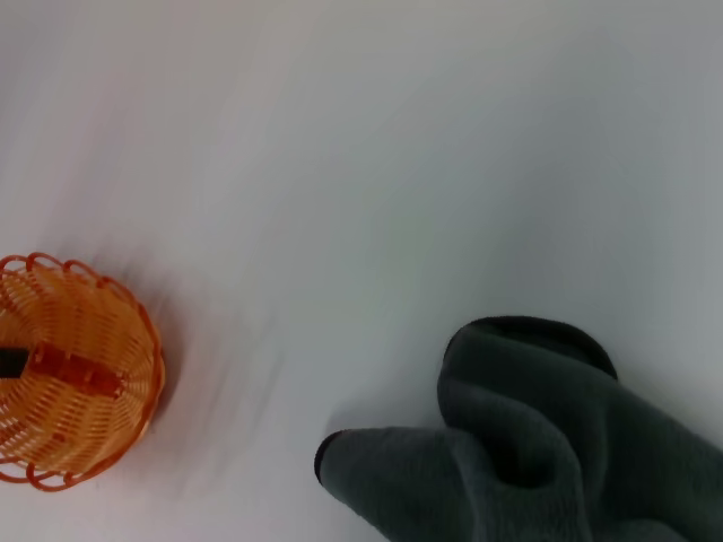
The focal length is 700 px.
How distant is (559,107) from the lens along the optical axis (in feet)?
1.197

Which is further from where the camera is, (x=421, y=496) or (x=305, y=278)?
(x=305, y=278)

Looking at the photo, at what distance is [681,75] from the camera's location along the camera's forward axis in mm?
354

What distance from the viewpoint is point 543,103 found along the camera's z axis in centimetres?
36.7

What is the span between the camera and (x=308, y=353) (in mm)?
370

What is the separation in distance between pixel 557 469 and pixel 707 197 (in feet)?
0.564

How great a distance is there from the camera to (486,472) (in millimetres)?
256

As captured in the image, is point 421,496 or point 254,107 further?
point 254,107

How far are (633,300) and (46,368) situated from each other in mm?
311

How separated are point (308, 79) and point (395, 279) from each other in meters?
0.126

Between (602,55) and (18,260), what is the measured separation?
35.0cm

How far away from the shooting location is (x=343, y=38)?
397mm

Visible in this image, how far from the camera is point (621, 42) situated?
36.3cm

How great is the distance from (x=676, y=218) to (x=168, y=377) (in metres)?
0.273

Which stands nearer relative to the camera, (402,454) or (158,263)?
(402,454)

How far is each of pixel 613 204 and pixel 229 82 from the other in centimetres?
22.1

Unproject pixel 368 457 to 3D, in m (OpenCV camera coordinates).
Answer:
(0.011, 0.081, 0.294)

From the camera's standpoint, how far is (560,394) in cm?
29.3

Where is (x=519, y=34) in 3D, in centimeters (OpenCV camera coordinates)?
(9.4, -12.3, 37.6)

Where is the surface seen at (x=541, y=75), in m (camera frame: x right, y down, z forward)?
(0.104, -0.099, 0.370)

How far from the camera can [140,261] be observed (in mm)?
402
